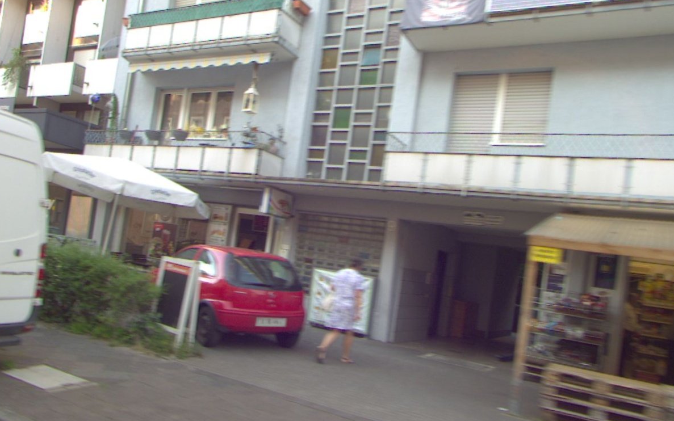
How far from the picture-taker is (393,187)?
9.93m

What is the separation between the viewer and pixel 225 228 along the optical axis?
1320cm

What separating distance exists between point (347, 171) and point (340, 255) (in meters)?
1.70

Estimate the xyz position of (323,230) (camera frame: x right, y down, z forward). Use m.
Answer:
(-0.32, 0.46, 12.90)

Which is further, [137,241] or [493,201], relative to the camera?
[137,241]

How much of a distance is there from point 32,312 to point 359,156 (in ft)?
24.0

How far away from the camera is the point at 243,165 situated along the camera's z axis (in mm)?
11596

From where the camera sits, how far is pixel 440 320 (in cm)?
1433

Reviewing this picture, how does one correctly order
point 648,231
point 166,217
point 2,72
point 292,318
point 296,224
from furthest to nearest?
point 2,72 → point 166,217 → point 296,224 → point 292,318 → point 648,231

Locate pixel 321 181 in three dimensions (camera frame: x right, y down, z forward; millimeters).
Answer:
(-307, -529, 10624)

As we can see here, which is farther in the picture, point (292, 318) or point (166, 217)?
point (166, 217)

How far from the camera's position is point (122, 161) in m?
11.4

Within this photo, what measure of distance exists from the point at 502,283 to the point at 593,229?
9.20 m

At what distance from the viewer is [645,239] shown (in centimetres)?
668

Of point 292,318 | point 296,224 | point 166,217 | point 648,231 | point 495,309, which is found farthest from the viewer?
point 495,309

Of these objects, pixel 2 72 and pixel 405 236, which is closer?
pixel 405 236

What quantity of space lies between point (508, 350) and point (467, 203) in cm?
489

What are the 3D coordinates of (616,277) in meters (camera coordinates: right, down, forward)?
(4.56, 1.07, 9.33)

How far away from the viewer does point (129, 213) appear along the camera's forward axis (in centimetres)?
1528

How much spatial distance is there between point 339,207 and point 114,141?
659 cm

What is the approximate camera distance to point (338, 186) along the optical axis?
410 inches

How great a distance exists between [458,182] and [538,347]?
2849mm

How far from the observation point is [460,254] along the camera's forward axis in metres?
14.7
